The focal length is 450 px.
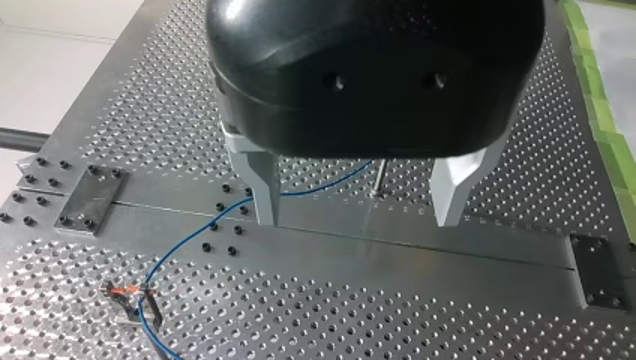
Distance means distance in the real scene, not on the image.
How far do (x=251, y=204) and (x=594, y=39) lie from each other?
764mm

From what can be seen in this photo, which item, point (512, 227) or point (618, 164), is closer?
point (512, 227)

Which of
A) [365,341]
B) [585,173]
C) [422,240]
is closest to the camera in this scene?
[365,341]

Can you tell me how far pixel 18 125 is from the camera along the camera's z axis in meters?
1.582

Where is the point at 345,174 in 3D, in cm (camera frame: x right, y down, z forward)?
(3.1, -2.7, 62.3)

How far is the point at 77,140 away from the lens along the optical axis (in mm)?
624

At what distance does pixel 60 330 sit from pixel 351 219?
0.341 m

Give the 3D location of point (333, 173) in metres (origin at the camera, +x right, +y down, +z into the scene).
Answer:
(0.015, -0.029, 0.626)

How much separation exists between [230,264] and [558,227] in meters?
0.423

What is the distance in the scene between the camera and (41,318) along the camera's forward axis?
47.1 cm

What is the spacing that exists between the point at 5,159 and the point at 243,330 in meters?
1.444

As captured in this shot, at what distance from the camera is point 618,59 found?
2.809 ft

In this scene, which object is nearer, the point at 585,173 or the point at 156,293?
the point at 156,293

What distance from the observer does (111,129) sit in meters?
0.641

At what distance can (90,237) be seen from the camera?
1.753 ft

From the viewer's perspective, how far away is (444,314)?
509 millimetres

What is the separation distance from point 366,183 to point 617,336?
1.110 ft

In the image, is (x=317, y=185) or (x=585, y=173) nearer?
(x=317, y=185)

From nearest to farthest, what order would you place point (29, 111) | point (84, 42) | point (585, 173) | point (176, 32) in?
point (585, 173) → point (176, 32) → point (29, 111) → point (84, 42)

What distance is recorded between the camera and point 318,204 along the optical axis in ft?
1.935

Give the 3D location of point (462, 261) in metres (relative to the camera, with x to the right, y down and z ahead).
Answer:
(0.169, 0.082, 0.554)

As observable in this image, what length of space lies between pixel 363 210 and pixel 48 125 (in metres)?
1.443

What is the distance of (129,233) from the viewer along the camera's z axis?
0.542 metres
